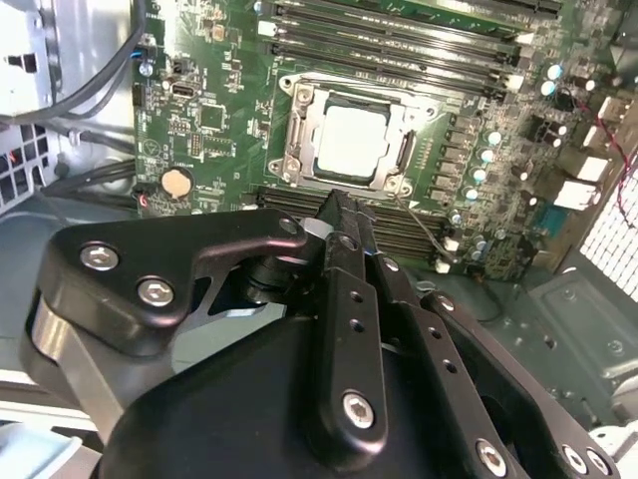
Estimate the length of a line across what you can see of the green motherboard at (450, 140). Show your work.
Actual size ≈ 31.3 cm
Opposite edges: (136, 140), (624, 140)
Apparent size = 624 − 136 = 488 px
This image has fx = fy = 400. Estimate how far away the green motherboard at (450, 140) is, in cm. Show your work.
Distance = focal length × actual size / apparent size = 400 × 31.3 / 488 = 25.7 cm
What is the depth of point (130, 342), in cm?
6.6
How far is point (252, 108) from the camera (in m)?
0.256
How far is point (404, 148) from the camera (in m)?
0.264
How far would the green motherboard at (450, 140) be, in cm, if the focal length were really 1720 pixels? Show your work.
Distance = focal length × actual size / apparent size = 1720 × 31.3 / 488 = 110.3 cm
